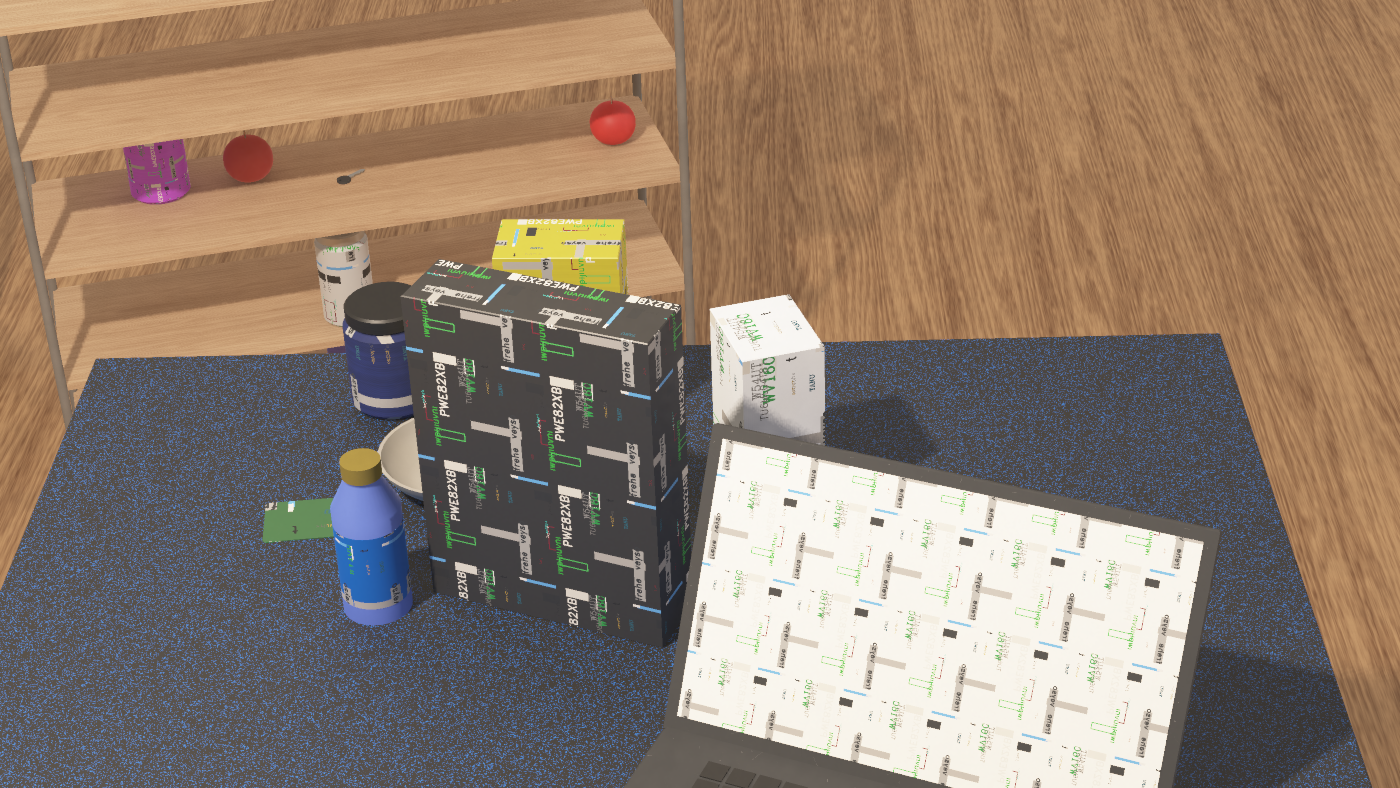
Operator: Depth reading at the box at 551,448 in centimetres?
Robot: 173 centimetres.
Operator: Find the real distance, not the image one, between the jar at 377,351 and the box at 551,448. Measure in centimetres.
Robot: 34 centimetres.
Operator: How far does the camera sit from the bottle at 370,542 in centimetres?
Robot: 178 centimetres.
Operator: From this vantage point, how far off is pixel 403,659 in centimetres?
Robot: 179 centimetres.
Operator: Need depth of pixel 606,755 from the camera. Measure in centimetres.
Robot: 169 centimetres.
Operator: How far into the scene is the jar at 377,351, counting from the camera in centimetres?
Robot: 202 centimetres.
